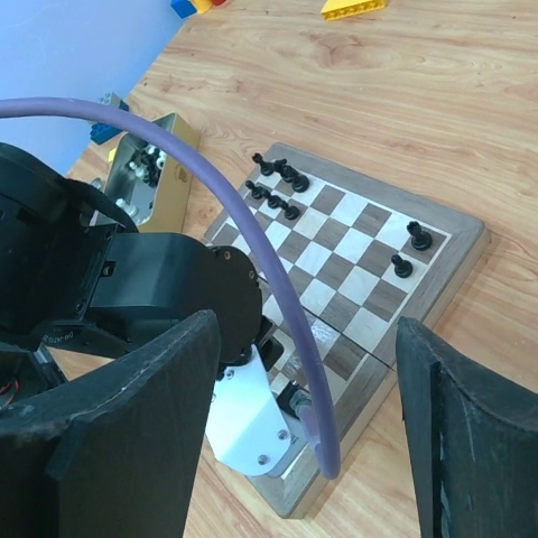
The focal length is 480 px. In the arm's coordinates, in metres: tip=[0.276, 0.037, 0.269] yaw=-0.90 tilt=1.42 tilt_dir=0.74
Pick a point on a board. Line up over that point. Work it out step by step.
Board: at (337, 243)
Where the gripper would land: (471, 452)
Offset right in the image ~ -0.091 m
Offset up in the image ~ 0.192 m
Image right, in the arm's axes = (cos(yaw), sin(yaw)) = (cos(-0.90), sin(-0.90)) = (0.622, -0.783)
Image up, in the arm's axes = (-sin(yaw), cos(yaw)) = (0.783, 0.622)
Move = offset right * image right + offset up * image up = -0.091 * (0.622, -0.783) + 0.192 * (0.783, 0.622) = (0.094, 0.191) m
New position = tip + move = (0.276, 0.037) + (0.094, 0.191) = (0.370, 0.228) m
Distance to move = sqrt(0.094**2 + 0.191**2) = 0.213 m
Already lined up (within 0.02 m)? 0.213 >= 0.02, so no
